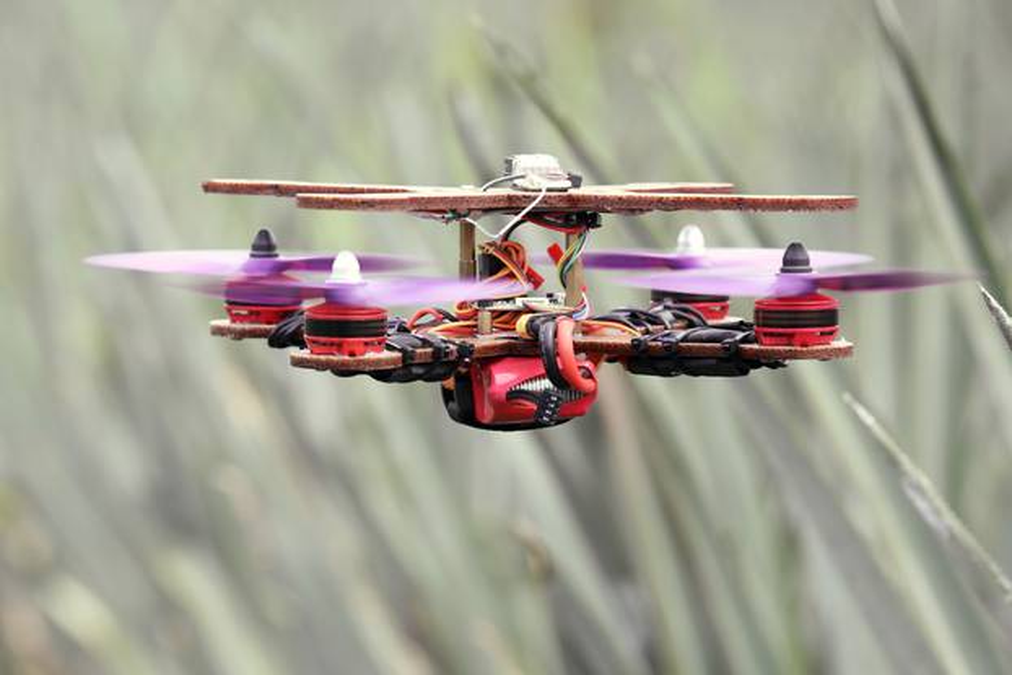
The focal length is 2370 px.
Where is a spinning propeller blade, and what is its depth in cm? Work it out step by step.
Position in the image: (789, 278)
Endpoints: (620, 282), (972, 275)
Size in pixels = √((972 - 620)² + (282 - 275)²) = 352 px
Actual size ≈ 12.5 cm
Depth = focal length · actual size / size in pixels = 2370 · 12.5 / 352 = 84.2 cm
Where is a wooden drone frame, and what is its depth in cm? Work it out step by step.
Position in the image: (516, 204)
Endpoints: (204, 189), (848, 209)
Size in pixels = √((848 - 204)² + (209 - 189)²) = 644 px
Actual size ≈ 22.5 cm
Depth = focal length · actual size / size in pixels = 2370 · 22.5 / 644 = 82.8 cm
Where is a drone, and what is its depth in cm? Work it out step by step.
Position in the image: (510, 304)
Endpoints: (93, 259), (959, 278)
Size in pixels = √((959 - 93)² + (278 - 259)²) = 866 px
Actual size ≈ 31.5 cm
Depth = focal length · actual size / size in pixels = 2370 · 31.5 / 866 = 86.2 cm
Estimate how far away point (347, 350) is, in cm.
80.4
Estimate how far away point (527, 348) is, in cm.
87.3
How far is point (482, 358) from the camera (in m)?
0.868
